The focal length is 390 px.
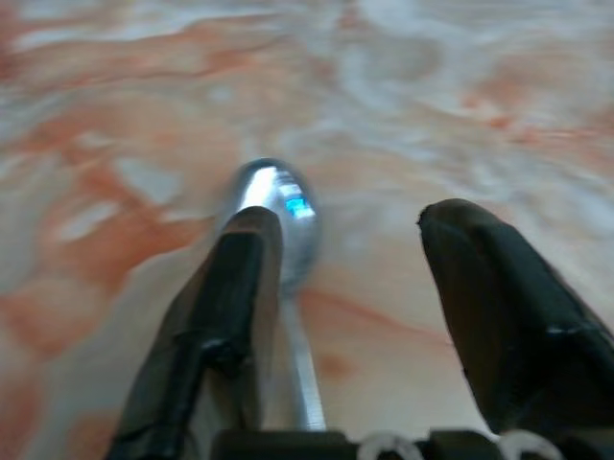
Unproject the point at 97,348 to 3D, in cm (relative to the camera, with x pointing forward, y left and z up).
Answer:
(14.0, 7.8, -4.4)

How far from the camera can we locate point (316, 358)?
14.9 cm

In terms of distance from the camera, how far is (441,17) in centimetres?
30.6

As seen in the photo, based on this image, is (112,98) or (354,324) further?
(112,98)

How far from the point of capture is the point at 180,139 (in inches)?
7.76

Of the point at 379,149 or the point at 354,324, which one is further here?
the point at 379,149

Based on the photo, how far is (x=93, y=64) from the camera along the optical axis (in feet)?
0.704

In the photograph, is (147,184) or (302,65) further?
(302,65)

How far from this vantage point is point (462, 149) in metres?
0.228

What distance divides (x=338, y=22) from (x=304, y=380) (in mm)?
248

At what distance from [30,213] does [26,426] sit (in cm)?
8.6

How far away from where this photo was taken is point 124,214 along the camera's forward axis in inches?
6.75

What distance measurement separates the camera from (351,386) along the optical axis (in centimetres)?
14.5

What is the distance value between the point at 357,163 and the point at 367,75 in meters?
0.079

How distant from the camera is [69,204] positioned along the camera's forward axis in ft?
0.555

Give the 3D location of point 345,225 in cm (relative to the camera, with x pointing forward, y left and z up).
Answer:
(18.6, -1.8, 0.2)

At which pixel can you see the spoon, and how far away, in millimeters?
(289, 206), 171 millimeters

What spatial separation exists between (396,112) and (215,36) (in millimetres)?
126
